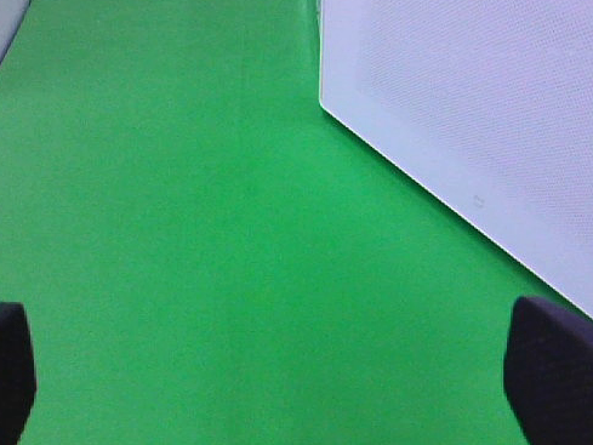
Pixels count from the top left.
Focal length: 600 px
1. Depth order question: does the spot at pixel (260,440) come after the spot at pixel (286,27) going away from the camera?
no
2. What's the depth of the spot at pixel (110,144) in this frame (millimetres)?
540
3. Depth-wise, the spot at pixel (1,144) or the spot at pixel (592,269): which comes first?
spot at pixel (592,269)
